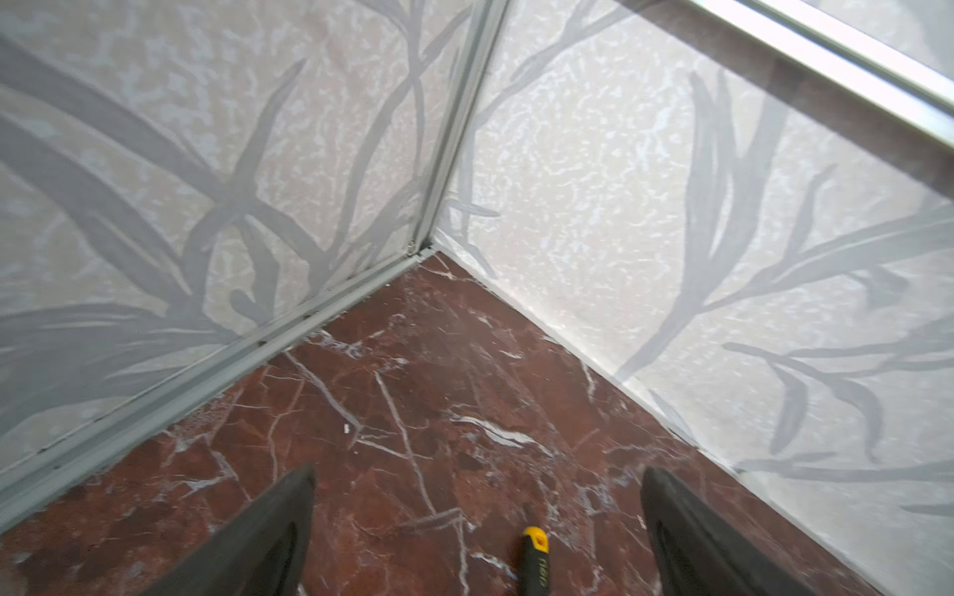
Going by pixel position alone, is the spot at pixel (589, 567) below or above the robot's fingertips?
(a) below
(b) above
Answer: a
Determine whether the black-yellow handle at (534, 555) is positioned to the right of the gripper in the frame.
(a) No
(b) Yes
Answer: b
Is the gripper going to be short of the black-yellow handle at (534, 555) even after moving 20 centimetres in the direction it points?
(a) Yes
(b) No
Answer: b
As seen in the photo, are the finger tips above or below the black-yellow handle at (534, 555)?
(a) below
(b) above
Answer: b
